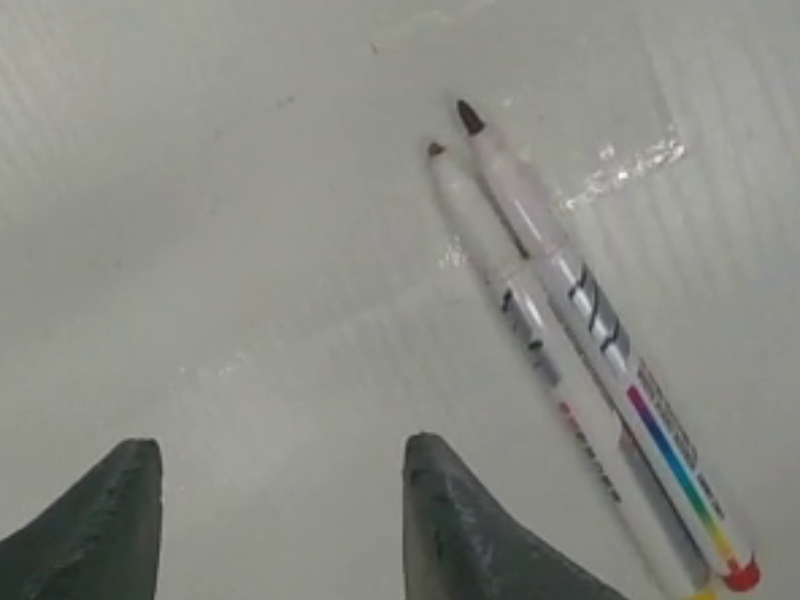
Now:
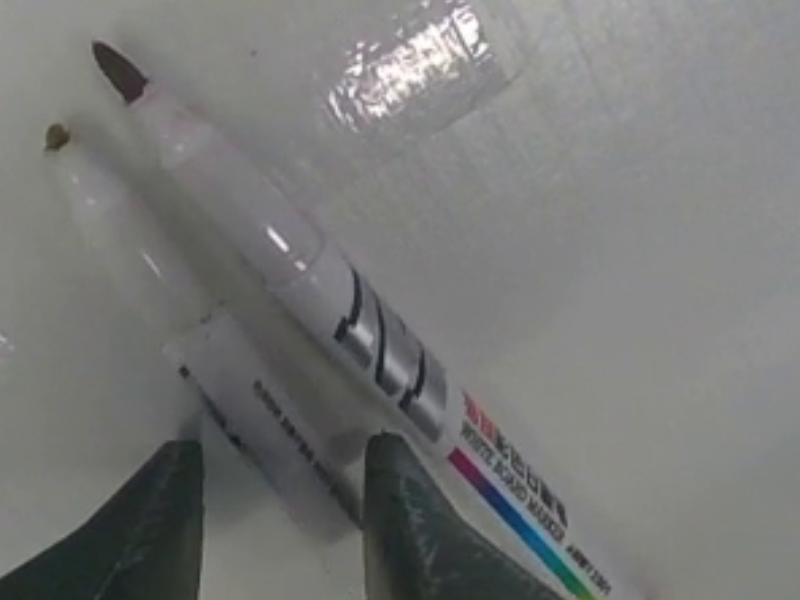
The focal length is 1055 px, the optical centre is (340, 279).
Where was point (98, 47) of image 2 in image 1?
[460, 102]
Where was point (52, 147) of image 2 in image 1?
[432, 154]
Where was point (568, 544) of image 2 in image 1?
[698, 473]
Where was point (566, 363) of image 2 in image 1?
[703, 347]
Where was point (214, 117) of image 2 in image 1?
[514, 153]
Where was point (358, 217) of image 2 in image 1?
[586, 227]
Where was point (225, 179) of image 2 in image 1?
[517, 188]
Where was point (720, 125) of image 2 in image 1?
out of view
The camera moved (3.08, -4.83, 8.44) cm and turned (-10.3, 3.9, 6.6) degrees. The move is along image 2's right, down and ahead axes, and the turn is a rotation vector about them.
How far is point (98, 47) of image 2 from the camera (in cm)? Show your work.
Same point in image 1: (460, 102)
Lens distortion: small
Without the rotation = (460, 102) rotated by (10.3, -3.9, -6.6) degrees = (358, -109)
Parallax in x = 358 - 98 = 260 px
Pixels from centre = 358 - 340 = 18 px
Depth = (focal length · move right - pixels from centre · move ahead) / parallax = (1055 · 3.08 - 18 · 8.44) / 260 = (3249.4 - 151.92) / 260 = 3097.48 / 260 = 11.9 cm
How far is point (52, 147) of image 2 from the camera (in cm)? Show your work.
Same point in image 1: (432, 154)
Lens distortion: small
Without the rotation = (432, 154) rotated by (10.3, -3.9, -6.6) degrees = (335, -50)
Parallax in x = 335 - 52 = 283 px
Pixels from centre = 335 - 340 = -5 px
Depth = (focal length · move right - pixels from centre · move ahead) / parallax = (1055 · 3.08 - (-5) · 8.44) / 283 = (3249.4 - (-42.2)) / 283 = 3291.6 / 283 = 11.6 cm
